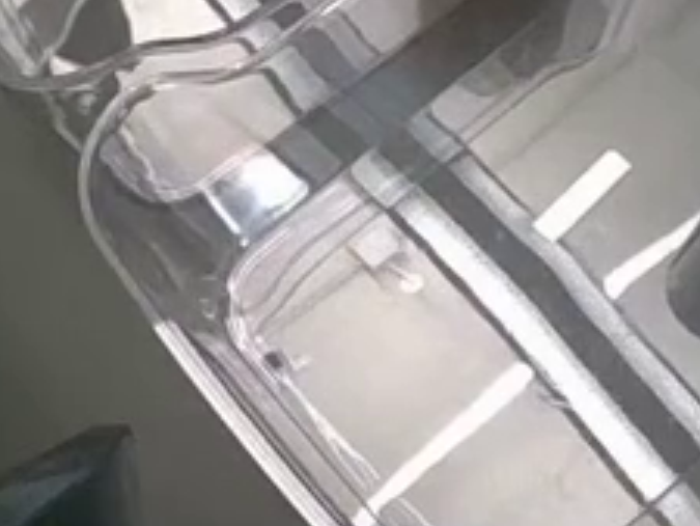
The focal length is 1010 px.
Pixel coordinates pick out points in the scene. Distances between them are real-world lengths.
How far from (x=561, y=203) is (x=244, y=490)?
0.469ft

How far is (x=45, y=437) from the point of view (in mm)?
333

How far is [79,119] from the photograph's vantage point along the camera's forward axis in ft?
1.210

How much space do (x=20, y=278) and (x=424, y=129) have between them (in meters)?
0.151

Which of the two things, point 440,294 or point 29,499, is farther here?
point 440,294

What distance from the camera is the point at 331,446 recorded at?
323mm

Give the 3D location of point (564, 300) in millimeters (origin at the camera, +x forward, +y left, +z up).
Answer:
(333, -71, -12)

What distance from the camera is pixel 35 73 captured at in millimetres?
379

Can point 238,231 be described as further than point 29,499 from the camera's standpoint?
Yes

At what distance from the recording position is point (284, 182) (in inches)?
13.96

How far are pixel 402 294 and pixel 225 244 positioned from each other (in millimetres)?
64

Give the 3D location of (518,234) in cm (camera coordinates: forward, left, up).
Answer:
(34.1, -5.7, 0.9)

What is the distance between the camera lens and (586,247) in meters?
0.338

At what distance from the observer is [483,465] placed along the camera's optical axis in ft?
1.041

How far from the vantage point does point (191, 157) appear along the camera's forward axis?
361 millimetres

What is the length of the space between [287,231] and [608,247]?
0.358ft

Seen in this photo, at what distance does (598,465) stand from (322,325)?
3.95 inches

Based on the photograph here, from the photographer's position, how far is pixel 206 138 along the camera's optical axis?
1.191 ft

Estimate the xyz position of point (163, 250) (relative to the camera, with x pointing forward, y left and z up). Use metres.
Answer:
(0.352, 0.065, 0.004)

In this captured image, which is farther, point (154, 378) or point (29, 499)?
point (154, 378)

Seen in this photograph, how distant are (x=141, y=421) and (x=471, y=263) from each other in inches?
4.79
